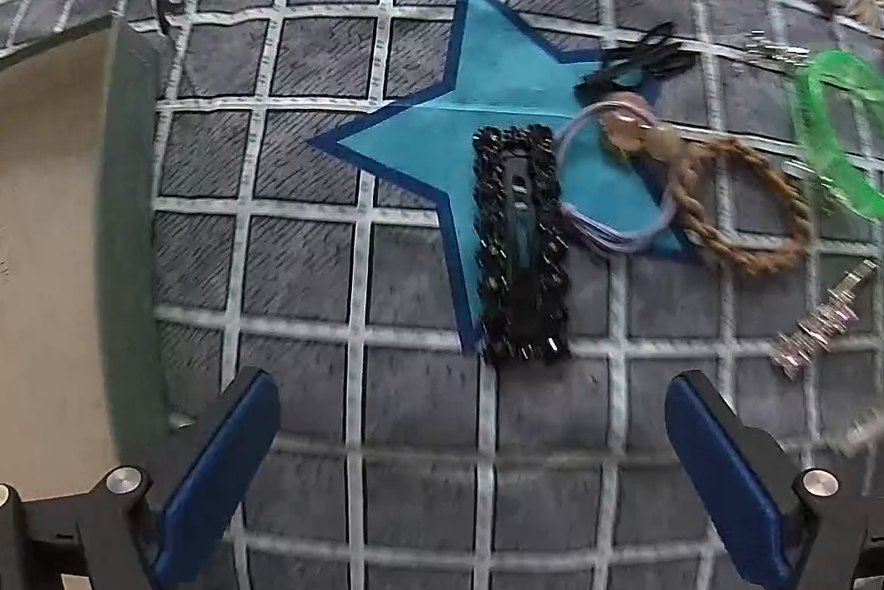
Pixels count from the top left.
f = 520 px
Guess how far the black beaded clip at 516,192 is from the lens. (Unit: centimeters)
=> Around 17 centimeters.
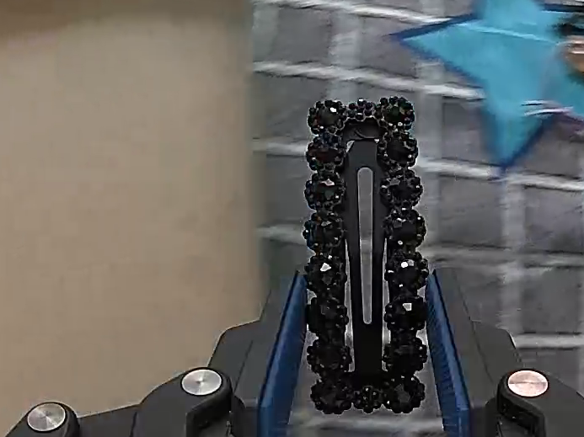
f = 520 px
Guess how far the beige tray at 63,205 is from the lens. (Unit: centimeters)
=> Around 21 centimeters.
